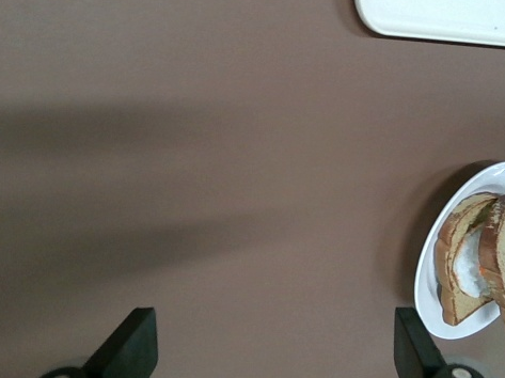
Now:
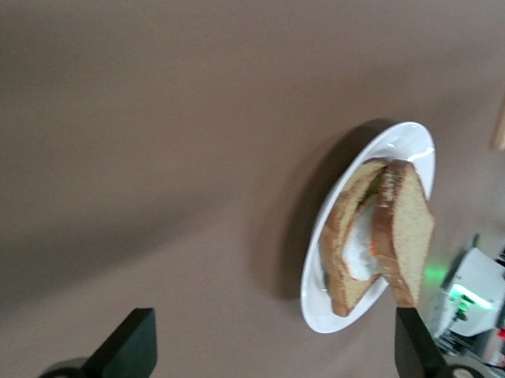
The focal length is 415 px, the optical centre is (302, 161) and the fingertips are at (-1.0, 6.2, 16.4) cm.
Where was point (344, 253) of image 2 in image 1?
[454, 266]
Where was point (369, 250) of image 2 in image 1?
[478, 268]
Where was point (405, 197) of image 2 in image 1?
out of view
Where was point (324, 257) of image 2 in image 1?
[438, 269]
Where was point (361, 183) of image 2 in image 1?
[472, 208]
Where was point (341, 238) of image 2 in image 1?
[452, 252]
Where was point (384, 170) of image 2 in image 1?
[494, 201]
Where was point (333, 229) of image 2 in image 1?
[446, 242]
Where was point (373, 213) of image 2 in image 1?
[481, 233]
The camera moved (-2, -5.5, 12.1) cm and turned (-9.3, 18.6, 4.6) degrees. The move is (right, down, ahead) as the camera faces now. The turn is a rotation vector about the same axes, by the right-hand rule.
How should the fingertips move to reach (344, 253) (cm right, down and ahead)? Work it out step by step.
In image 1: (454, 266)
Lens distortion: small
Corrected for the turn = (454, 266) rotated by (9.3, -18.6, -4.6) degrees = (316, 186)
Shift in y = 186 − 253 = -67 px
Pixels from centre = 186 − 161 = 25 px
Depth = (focal length × move down − pixels from centre × move ahead) ÷ shift = (415 × (-5.5) − 25 × 12.1) ÷ (-67) = (-2282.5 − 302.5) ÷ (-67) = -2585 ÷ (-67) = 38.6 cm
Right of the camera = (x − centre x) × depth ÷ focal length = (344 − 302) × 38.6 ÷ 415 = 3.9 cm
Down from the camera = (y − centre y) × depth ÷ focal length = (253 − 161) × 38.6 ÷ 415 = 8.6 cm
Offset = (right, down, depth) − fingertips = (3.9, 8.6, 38.6) − (-1.0, 6.2, 16.4) = (4.9, 2.4, 22.2) cm
Is that point where the fingertips would close? no
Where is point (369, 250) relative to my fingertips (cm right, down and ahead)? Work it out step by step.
In image 1: (478, 268)
Lens distortion: small
Corrected for the turn = (478, 268) rotated by (9.3, -18.6, -4.6) degrees = (336, 185)
Shift in y = 185 − 250 = -65 px
Pixels from centre = 185 − 161 = 24 px
Depth = (focal length × move down − pixels from centre × move ahead) ÷ shift = (415 × (-5.5) − 24 × 12.1) ÷ (-65) = (-2282.5 − 290.4) ÷ (-65) = -2572.9 ÷ (-65) = 39.6 cm
Right of the camera = (x − centre x) × depth ÷ focal length = (369 − 302) × 39.6 ÷ 415 = 6.4 cm
Down from the camera = (y − centre y) × depth ÷ focal length = (250 − 161) × 39.6 ÷ 415 = 8.5 cm
Offset = (right, down, depth) − fingertips = (6.4, 8.5, 39.6) − (-1.0, 6.2, 16.4) = (7.4, 2.3, 23.2) cm
Is that point where the fingertips would close? no
